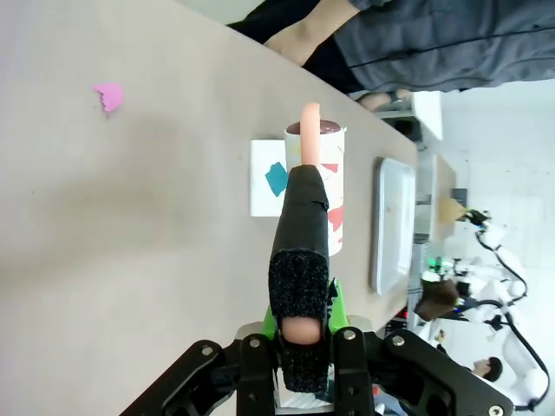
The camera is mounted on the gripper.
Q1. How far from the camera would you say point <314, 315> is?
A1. I'd estimate 10.9 centimeters.

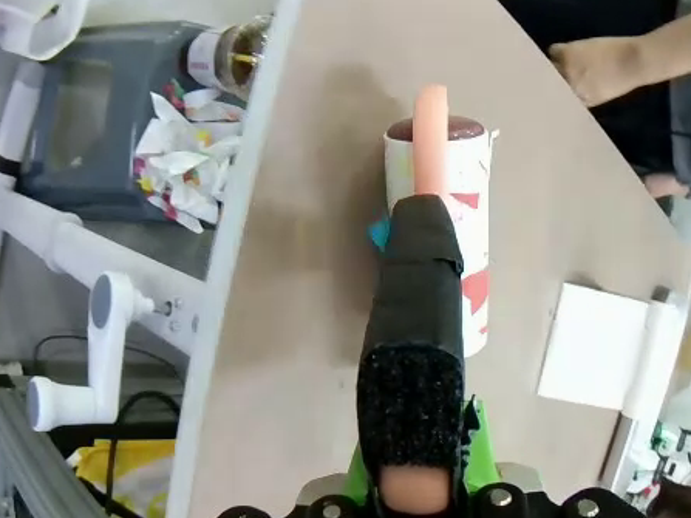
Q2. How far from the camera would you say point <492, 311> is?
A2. I'd estimate 36.5 centimeters.

